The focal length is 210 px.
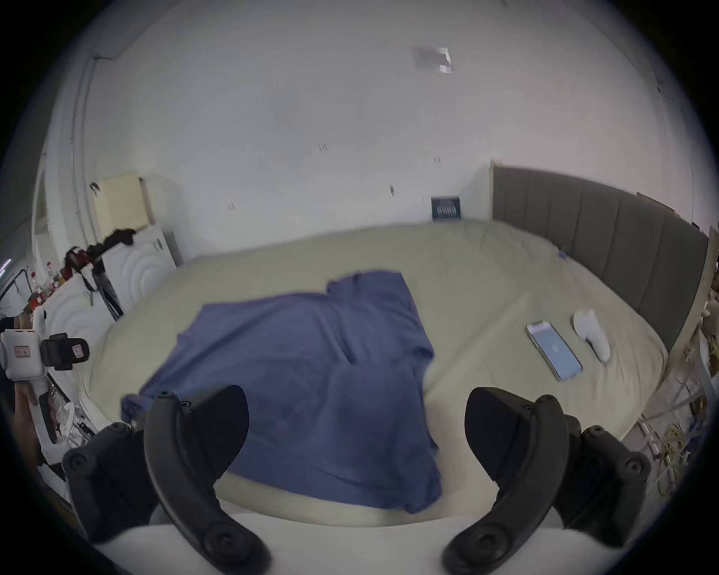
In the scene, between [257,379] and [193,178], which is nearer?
[257,379]

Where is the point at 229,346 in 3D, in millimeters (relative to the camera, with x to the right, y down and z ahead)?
(-297, 132, 416)

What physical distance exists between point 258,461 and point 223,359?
0.821 ft

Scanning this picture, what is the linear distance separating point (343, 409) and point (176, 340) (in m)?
0.529

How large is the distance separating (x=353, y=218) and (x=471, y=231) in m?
0.629

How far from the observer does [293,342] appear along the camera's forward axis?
413 millimetres

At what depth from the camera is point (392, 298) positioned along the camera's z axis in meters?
0.475

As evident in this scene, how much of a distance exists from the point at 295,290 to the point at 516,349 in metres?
0.561

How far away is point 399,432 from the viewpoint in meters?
0.233

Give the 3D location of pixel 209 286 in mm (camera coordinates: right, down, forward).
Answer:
(-602, -5, 718)

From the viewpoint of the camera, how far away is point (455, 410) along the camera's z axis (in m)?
0.250

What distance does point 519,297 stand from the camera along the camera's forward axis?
1.367 feet

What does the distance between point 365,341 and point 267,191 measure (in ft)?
3.551

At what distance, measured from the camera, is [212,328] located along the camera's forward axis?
0.479 metres

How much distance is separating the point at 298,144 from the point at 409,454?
1278 millimetres

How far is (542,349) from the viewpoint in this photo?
29.2 cm

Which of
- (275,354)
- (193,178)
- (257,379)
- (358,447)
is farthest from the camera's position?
(193,178)

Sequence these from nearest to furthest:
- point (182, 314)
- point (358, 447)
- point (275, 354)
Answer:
point (358, 447)
point (275, 354)
point (182, 314)

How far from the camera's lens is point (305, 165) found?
1.003 metres

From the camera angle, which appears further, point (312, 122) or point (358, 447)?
point (312, 122)

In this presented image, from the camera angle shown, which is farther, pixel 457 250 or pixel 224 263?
pixel 224 263

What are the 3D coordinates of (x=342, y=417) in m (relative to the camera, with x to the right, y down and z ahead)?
(-0.024, 0.185, 0.266)

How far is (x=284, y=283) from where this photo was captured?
2.120 feet
